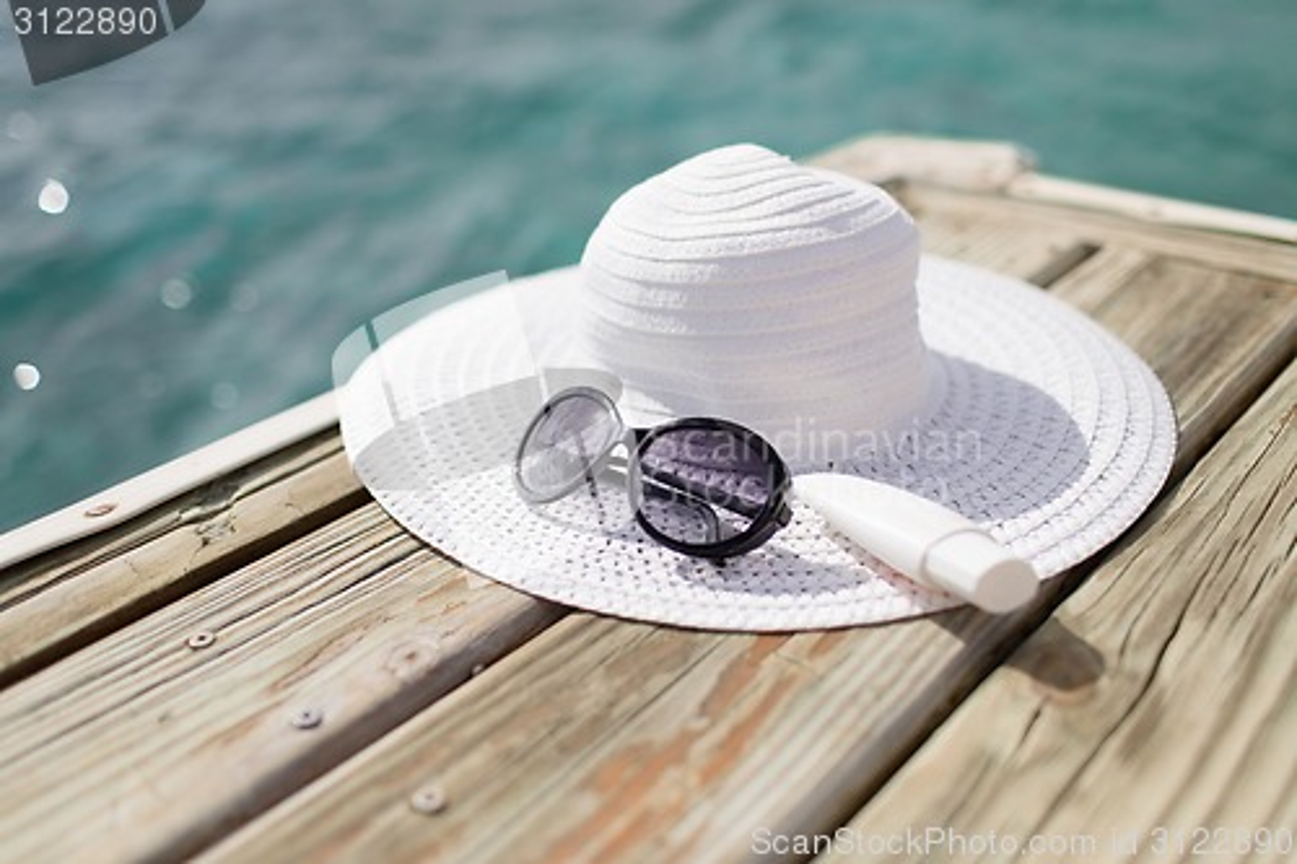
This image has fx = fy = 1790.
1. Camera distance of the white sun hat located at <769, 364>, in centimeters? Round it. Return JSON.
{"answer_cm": 89}
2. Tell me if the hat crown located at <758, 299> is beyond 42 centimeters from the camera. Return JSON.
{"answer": true}
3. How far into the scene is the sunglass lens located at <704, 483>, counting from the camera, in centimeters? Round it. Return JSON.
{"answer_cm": 87}
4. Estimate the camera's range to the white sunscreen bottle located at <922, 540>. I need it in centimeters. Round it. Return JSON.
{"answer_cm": 81}
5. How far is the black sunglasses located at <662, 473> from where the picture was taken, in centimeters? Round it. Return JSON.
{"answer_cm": 87}
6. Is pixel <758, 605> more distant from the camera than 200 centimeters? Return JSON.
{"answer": false}
